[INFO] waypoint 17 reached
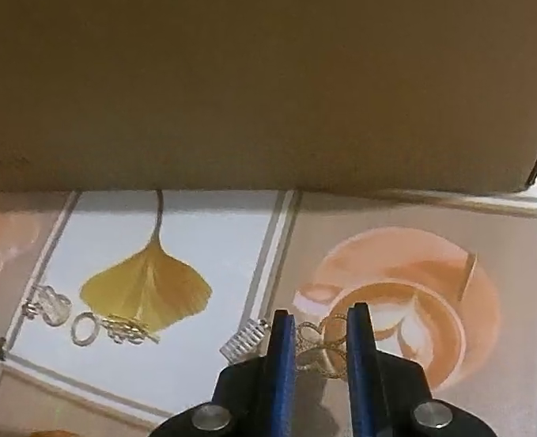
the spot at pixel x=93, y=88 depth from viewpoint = 14.4 cm
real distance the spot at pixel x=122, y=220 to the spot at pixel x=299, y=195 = 7.2 cm
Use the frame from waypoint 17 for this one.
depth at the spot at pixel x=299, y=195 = 18.0 cm
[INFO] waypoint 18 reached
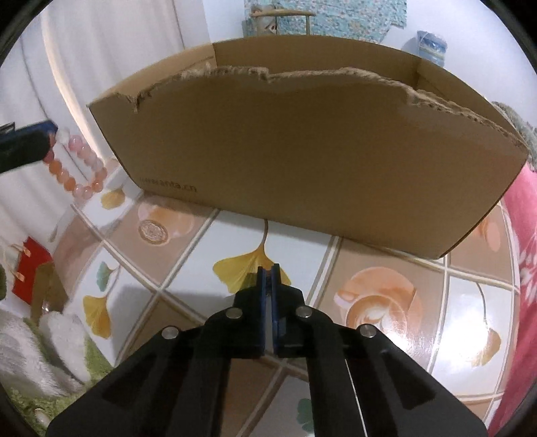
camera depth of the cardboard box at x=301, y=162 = 9.6 cm
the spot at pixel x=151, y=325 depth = 11.4 cm
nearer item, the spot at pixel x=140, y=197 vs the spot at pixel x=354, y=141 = the spot at pixel x=354, y=141
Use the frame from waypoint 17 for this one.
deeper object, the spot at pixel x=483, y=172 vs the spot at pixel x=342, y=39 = the spot at pixel x=483, y=172
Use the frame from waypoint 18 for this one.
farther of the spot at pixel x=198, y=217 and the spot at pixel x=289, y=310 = the spot at pixel x=198, y=217
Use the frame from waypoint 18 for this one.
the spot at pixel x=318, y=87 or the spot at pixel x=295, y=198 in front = the spot at pixel x=318, y=87
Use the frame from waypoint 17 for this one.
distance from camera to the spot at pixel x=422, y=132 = 14.3 cm
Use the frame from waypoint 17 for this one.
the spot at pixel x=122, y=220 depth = 19.0 cm
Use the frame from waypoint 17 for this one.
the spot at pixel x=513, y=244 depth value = 15.2 cm
